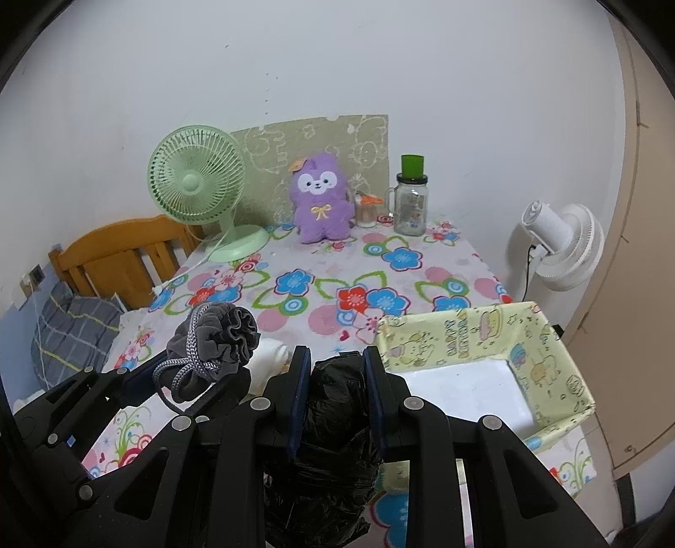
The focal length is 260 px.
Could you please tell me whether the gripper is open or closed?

The gripper is partly open, with a black plastic bag visible between its jaws.

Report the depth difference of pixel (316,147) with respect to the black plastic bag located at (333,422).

502 millimeters

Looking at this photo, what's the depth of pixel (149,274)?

798 millimeters

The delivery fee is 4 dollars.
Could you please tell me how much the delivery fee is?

The delivery fee is 4 dollars.

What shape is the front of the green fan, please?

It is round.

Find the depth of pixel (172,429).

61 millimeters

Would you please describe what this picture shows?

A black gripper with a black plastic bag between its jaws is in front of a table with a floral cover, which holds a green fan, a purple plush toy, a glass jar with a green lid and an open patterned yellow box.

